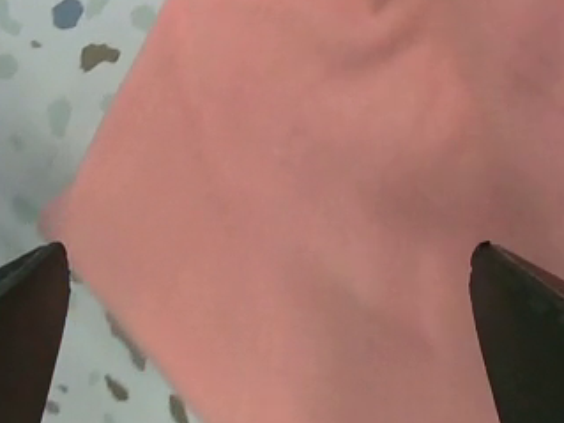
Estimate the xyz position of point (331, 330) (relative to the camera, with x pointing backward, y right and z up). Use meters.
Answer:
(-0.223, 0.016, -0.037)

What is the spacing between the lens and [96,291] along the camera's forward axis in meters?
0.26

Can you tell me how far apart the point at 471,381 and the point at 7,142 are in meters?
0.21

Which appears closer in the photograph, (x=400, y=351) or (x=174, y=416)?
(x=400, y=351)

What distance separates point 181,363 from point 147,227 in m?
0.05

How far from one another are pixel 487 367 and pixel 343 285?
3.28 inches

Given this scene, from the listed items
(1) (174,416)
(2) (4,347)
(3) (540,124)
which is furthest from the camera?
(1) (174,416)

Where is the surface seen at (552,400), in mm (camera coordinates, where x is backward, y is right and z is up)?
(-109, 42, -29)

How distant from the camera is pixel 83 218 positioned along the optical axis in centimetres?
26.0

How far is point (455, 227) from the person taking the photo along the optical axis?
0.686ft

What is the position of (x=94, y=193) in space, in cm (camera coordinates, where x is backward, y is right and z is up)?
(-25.7, -6.9, 0.7)

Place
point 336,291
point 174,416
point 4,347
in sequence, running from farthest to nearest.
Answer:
point 174,416 → point 336,291 → point 4,347

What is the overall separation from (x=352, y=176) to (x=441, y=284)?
0.04 meters

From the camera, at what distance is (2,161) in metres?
0.29

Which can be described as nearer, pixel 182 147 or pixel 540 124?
pixel 540 124

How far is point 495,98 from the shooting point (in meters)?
0.20

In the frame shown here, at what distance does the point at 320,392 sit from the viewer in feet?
0.74

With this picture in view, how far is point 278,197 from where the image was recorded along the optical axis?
0.748 ft

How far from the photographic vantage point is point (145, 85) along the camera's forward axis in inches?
9.57

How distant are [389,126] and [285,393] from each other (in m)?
0.09

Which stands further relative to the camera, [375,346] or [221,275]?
[221,275]

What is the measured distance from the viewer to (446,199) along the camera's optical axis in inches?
8.28

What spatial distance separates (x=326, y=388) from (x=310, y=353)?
0.01 m
